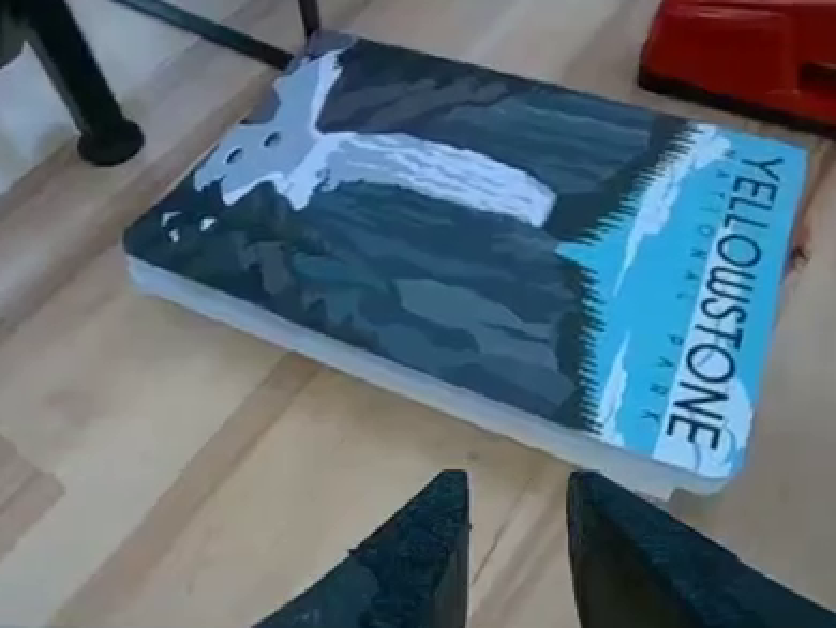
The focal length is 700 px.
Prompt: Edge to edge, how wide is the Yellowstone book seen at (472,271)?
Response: 214 millimetres.

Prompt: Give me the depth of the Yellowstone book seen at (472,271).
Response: 238 millimetres.

